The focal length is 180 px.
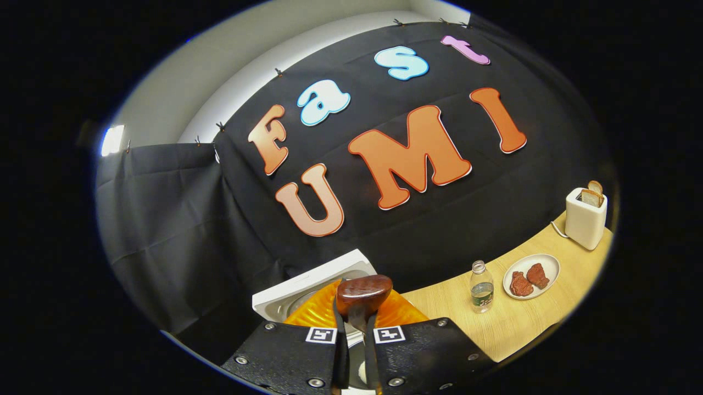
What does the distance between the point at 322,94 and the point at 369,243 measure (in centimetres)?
73.2

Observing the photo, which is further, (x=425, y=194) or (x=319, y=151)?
(x=319, y=151)

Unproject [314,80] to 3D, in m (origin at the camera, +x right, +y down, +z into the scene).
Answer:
(-0.177, -0.615, 0.593)

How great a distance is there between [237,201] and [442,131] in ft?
3.478

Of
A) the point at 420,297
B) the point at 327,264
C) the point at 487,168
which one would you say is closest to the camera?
the point at 327,264

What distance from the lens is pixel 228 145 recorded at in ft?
2.698

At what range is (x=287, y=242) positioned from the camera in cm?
84.6

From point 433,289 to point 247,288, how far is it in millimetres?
810

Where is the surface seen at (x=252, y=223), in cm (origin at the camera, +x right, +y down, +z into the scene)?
(-55.8, 13.1, 83.7)

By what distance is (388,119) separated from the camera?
1.788ft

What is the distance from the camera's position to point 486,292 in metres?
0.266

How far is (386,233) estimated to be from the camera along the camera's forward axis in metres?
0.643

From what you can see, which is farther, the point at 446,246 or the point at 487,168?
the point at 446,246

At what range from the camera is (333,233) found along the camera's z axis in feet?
2.371

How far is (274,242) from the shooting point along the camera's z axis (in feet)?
2.754

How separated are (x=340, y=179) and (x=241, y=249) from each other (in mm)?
636

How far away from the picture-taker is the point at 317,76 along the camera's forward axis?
23.02 inches

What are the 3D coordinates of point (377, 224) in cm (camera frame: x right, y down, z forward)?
(8.4, 9.4, 64.5)

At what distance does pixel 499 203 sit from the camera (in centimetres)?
48.2

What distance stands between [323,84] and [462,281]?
3.433 ft

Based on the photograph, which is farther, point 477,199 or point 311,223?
point 311,223

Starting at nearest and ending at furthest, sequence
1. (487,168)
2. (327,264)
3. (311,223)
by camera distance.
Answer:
(327,264) → (487,168) → (311,223)

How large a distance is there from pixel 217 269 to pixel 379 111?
3.266ft
